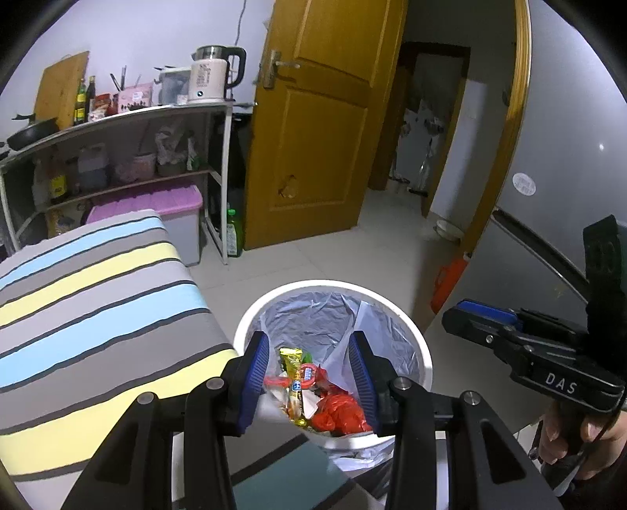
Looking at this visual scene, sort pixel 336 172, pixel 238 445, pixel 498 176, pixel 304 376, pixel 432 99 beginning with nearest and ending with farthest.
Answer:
pixel 238 445 < pixel 304 376 < pixel 498 176 < pixel 336 172 < pixel 432 99

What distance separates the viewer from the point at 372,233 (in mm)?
1688

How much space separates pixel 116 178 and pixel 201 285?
682 mm

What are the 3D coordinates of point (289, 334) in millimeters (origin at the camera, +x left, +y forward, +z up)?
(36, 389, -101)

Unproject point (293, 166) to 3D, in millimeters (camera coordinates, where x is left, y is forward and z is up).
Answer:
(86, 1088, 518)

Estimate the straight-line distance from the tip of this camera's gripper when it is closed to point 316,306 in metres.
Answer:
0.246

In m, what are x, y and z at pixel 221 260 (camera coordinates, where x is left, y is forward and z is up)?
(0.435, 1.123, 0.062)

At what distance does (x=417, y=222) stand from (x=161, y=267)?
2.286 m

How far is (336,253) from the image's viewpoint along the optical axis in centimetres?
136.8

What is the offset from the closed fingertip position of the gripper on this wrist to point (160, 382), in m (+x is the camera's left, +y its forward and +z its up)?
(0.123, 0.023, -0.054)

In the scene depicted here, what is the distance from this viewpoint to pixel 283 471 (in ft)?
0.400

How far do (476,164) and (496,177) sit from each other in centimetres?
127.5

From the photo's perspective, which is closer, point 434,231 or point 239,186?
point 239,186

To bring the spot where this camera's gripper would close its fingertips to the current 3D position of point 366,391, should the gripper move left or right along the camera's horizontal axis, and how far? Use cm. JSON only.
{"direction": "right", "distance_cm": 2.1}

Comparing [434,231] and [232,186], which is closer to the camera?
[232,186]

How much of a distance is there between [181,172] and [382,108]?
1.176m

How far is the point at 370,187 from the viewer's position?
104.71 inches

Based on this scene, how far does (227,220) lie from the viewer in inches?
40.56

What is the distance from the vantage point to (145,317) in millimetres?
199

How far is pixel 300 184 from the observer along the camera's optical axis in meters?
1.176

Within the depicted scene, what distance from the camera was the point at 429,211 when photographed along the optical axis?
2286 millimetres

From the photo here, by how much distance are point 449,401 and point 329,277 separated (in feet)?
3.664

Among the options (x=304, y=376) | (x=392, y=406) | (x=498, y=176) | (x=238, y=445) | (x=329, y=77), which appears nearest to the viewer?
(x=392, y=406)

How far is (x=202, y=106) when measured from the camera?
614 mm

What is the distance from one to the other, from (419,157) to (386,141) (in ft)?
3.031

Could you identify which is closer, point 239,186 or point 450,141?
point 239,186

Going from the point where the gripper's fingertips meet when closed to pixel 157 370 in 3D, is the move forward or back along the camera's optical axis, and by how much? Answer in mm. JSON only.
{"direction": "forward", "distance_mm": 30}
